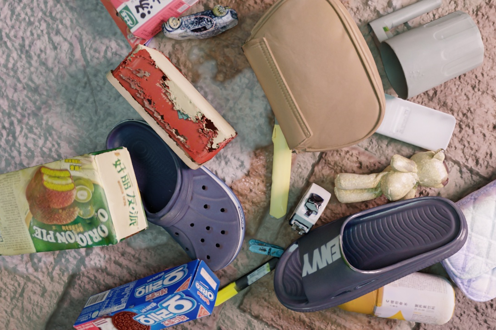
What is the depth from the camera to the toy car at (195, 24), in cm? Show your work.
Opposite edges: (163, 34), (237, 14)
Physical span across the line of sight: about 10.4 cm
Span in pixels = sqrt((237 - 163)^2 + (34 - 14)^2) = 77 px
Focal length: about 420 px
Depth = focal length * physical span / span in pixels = 420 * 10.4 / 77 = 56.7 cm
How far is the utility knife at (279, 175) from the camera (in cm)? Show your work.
Opposite edges: (277, 121), (273, 217)
Physical span across the line of sight: about 13.9 cm
Span in pixels = sqrt((277 - 273)^2 + (217 - 121)^2) = 96 px
Depth = focal length * physical span / span in pixels = 420 * 13.9 / 96 = 60.8 cm
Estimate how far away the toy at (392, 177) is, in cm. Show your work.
Opposite edges: (334, 186), (447, 169)
Physical span across the line of sight: about 15.9 cm
Span in pixels = sqrt((447 - 334)^2 + (186 - 169)^2) = 114 px
Depth = focal length * physical span / span in pixels = 420 * 15.9 / 114 = 58.6 cm
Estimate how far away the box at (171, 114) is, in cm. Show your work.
Opposite edges: (126, 57), (216, 154)
Physical span across the line of sight: about 17.8 cm
Span in pixels = sqrt((216 - 126)^2 + (154 - 57)^2) = 132 px
Depth = focal length * physical span / span in pixels = 420 * 17.8 / 132 = 56.6 cm
